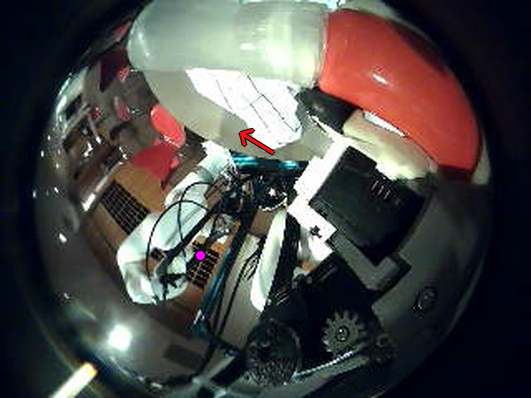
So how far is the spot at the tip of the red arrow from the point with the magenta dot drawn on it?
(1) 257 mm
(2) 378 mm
2
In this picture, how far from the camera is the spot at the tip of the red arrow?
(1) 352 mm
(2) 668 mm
1
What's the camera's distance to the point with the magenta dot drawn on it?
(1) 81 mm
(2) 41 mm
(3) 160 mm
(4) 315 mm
4
